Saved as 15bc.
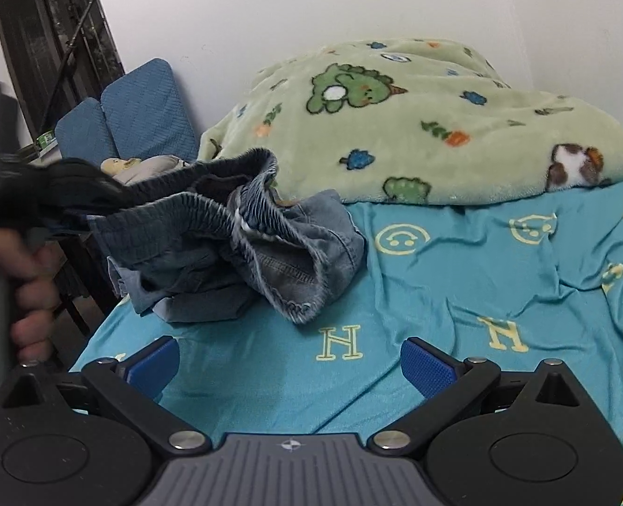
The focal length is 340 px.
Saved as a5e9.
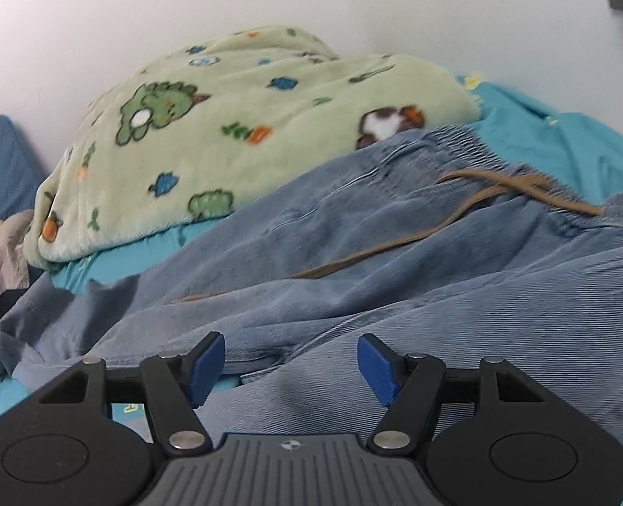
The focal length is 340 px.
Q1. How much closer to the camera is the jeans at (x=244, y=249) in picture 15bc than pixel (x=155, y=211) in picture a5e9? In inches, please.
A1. 6.8 inches

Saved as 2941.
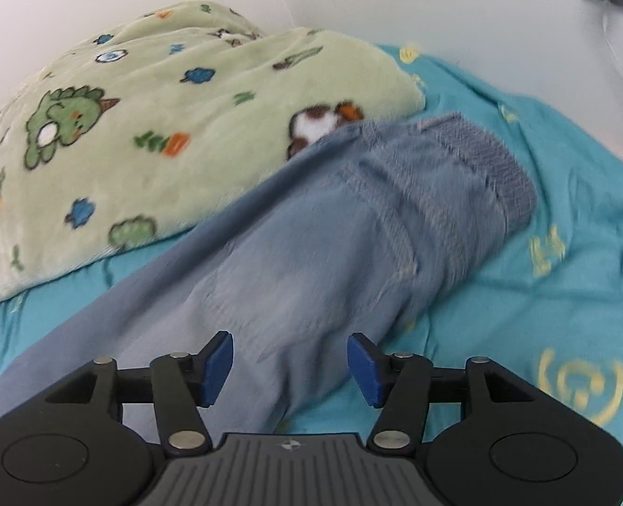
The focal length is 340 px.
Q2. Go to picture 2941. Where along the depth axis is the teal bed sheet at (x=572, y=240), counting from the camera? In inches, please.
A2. 8.8 inches

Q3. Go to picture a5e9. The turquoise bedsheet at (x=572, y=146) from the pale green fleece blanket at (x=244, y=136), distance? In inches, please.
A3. 17.2 inches

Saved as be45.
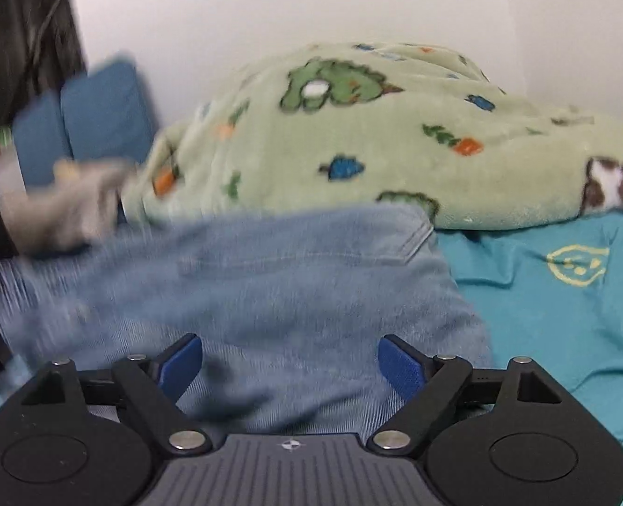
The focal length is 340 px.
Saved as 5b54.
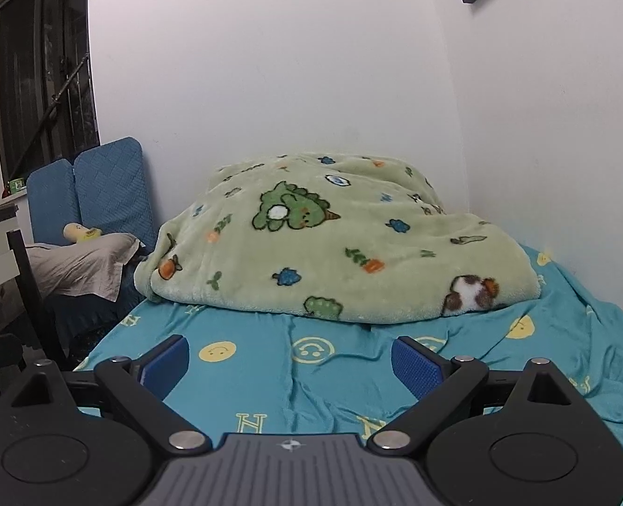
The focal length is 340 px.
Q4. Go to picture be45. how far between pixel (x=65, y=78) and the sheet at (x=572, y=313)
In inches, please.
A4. 65.9 inches

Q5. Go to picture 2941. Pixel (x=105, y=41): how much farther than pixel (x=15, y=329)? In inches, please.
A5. 9.6 inches

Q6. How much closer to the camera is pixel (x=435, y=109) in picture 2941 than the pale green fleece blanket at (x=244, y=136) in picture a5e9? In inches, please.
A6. 5.1 inches

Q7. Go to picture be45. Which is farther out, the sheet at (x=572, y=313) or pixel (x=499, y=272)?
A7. Pixel (x=499, y=272)

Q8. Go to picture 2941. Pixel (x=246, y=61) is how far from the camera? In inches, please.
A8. 19.9 inches

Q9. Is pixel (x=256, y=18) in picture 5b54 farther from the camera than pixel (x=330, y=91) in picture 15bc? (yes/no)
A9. Yes

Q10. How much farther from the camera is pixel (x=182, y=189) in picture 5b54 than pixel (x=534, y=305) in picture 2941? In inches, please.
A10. 41.7 inches

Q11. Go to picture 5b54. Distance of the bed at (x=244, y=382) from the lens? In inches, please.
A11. 17.9 inches

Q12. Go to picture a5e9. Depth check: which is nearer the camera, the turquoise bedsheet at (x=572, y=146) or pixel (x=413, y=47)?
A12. The turquoise bedsheet at (x=572, y=146)

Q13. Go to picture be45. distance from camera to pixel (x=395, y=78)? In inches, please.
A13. 20.1 inches

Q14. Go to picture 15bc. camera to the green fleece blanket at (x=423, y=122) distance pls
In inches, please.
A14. 20.8 inches

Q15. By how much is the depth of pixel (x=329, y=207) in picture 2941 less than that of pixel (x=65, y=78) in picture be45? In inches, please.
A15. 30.9 inches

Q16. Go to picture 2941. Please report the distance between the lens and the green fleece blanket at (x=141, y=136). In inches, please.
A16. 16.5 inches

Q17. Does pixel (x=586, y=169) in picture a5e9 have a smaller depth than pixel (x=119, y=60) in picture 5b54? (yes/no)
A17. Yes

